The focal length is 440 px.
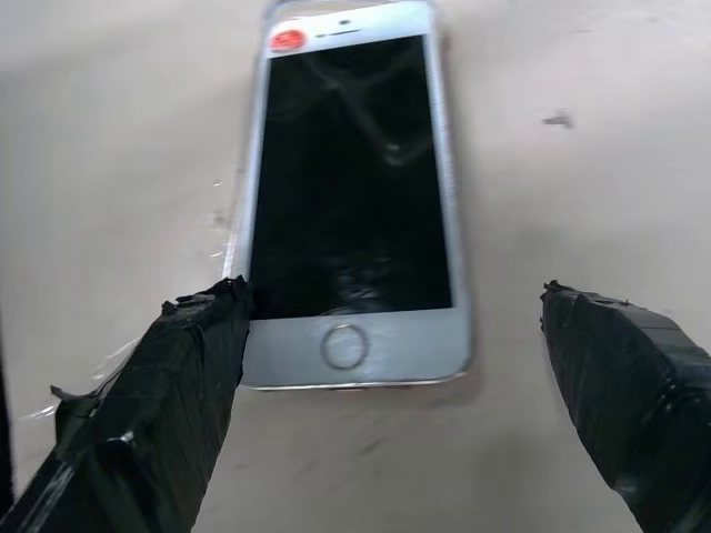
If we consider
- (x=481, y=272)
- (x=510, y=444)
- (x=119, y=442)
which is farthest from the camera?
(x=481, y=272)

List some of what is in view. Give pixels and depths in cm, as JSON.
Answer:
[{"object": "case", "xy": [234, 227], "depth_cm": 12.7}, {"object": "phone", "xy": [350, 194], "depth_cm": 12.1}]

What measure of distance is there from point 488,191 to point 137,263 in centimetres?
10.4

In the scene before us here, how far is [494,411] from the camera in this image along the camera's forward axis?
0.329 feet

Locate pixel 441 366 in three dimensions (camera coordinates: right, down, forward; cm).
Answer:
(2.1, 2.3, 10.1)

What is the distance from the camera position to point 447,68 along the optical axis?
0.475 ft

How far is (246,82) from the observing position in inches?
5.69

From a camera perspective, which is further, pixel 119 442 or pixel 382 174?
pixel 382 174

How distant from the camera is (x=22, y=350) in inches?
4.77

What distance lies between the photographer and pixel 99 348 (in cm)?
11.9

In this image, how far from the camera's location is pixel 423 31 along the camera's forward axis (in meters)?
0.138

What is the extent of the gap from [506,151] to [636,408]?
3.42 inches

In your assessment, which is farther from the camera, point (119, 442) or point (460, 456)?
point (460, 456)

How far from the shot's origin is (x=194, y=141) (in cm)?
13.8

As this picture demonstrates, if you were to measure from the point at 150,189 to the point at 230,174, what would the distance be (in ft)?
0.082

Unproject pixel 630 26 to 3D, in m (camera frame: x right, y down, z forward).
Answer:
(0.095, -0.081, 0.146)

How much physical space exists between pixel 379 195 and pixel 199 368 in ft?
0.224

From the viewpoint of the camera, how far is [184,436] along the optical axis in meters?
0.065
